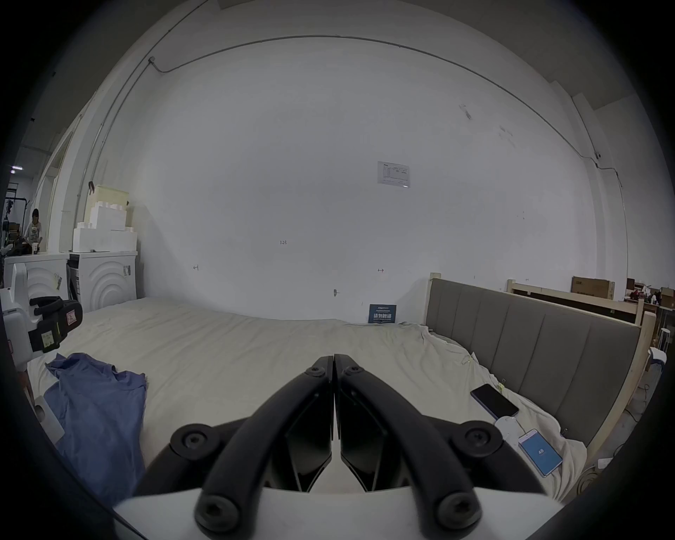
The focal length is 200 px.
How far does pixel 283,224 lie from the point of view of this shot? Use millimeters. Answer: Maybe 1186 millimeters.
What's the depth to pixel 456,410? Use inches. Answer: It's roughly 15.5 inches from the lens.
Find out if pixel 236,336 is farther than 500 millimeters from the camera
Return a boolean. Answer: True
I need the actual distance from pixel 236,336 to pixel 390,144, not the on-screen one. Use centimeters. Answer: About 148.2 centimeters apart.
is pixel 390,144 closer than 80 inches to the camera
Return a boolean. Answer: True
